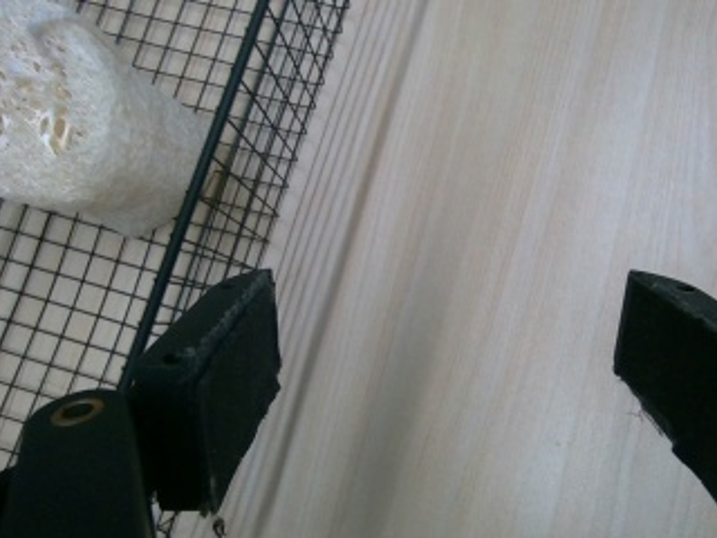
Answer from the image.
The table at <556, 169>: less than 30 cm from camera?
yes
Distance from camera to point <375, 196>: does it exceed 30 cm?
no
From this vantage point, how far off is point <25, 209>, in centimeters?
24.2 cm
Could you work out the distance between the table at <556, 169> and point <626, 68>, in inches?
2.3 in
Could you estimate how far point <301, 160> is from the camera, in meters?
0.226 m
